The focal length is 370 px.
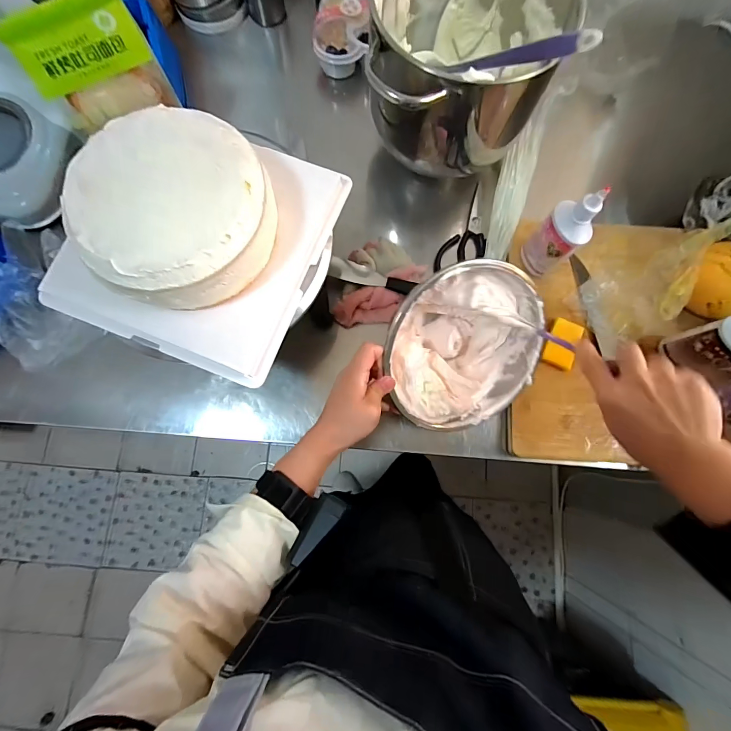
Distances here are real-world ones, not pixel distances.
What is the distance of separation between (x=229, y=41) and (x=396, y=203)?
0.419 meters

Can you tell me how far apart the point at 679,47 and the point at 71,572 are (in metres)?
2.055

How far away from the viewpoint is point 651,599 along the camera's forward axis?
0.854m

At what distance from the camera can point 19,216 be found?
53.4 centimetres

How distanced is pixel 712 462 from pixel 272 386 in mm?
467

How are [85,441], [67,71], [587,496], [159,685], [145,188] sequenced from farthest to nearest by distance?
[85,441]
[587,496]
[67,71]
[145,188]
[159,685]

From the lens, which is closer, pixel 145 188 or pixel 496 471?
pixel 145 188

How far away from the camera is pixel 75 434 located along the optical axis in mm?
1254

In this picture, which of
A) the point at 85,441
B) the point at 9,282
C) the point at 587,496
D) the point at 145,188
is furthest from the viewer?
the point at 85,441

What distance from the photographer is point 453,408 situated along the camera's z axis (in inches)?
18.10

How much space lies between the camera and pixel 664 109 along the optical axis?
0.761 metres

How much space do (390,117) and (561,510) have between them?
4.150 ft

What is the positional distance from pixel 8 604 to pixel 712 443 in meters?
1.815

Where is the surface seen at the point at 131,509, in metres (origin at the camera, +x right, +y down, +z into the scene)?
(-0.779, 0.480, 1.215)

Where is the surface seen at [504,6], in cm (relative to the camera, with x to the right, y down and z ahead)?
(18.2, -47.0, 47.8)

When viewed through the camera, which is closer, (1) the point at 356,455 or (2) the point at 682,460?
(2) the point at 682,460

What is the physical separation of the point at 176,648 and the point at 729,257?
70.9 centimetres

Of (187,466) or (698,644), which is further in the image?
(187,466)

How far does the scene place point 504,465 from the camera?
1241mm

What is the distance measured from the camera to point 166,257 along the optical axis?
329 millimetres

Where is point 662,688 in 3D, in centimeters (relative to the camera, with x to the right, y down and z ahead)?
(64.2, 70.0, 79.1)

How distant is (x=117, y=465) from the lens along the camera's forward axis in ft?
4.057

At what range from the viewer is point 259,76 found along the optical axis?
0.713 m
